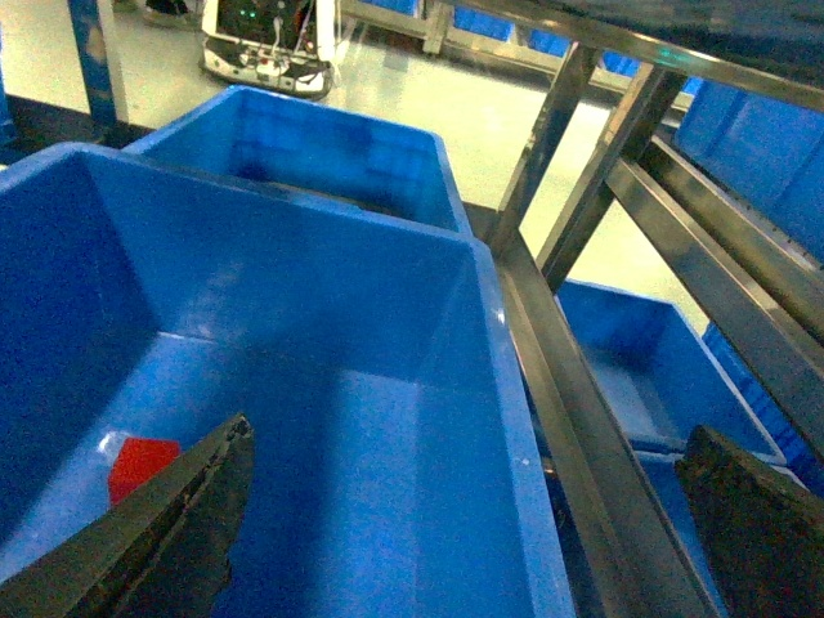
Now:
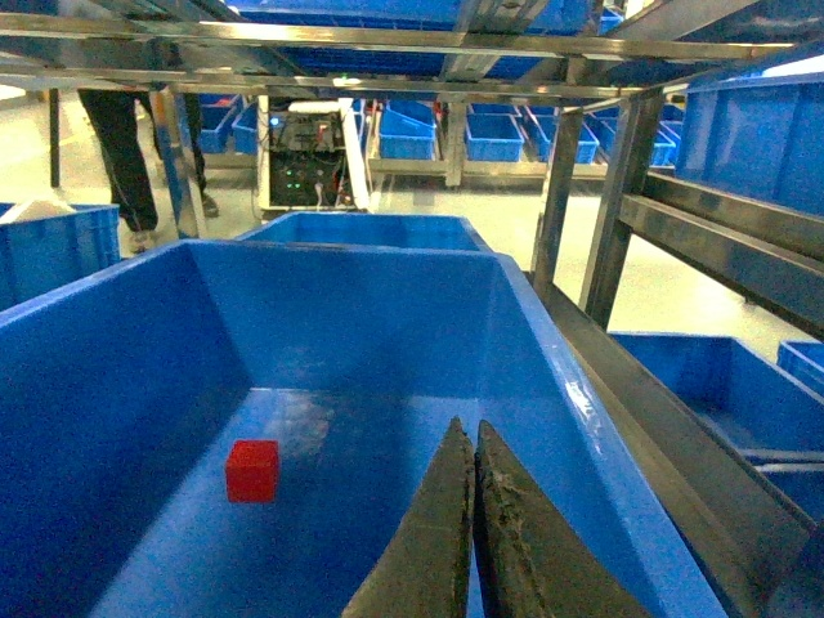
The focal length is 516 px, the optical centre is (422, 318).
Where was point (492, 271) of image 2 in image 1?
[462, 262]
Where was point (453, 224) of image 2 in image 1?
[426, 143]
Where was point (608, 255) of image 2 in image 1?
[583, 217]
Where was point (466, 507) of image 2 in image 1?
on the gripper
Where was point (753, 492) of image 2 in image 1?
[675, 568]
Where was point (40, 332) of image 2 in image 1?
out of view
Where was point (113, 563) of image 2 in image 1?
out of view
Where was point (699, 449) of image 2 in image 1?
[631, 494]
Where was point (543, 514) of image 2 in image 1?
on the gripper
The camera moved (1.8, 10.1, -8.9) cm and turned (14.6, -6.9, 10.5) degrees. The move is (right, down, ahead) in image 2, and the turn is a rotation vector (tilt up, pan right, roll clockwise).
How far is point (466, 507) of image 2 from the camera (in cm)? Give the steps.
In image 1: it moves with the camera, so can't triangulate
Depth by eye ≈ 7.6 cm
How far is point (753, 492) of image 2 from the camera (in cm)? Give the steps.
In image 1: (675, 568)
Lens distortion: small
With the camera's turn undone = (675, 568) rotated by (-14.6, 6.9, -10.5) degrees = (880, 714)
Disparity in y = 714 - 492 = 222 px
Pixels from centre = 714 - 318 = 396 px
Depth = (focal length × move down - pixels from centre × move ahead) / disparity = (516 × 10.1 - 396 × (-8.9)) / 222 = (5211.6 - (-3524.4)) / 222 = 8736 / 222 = 39.4 cm
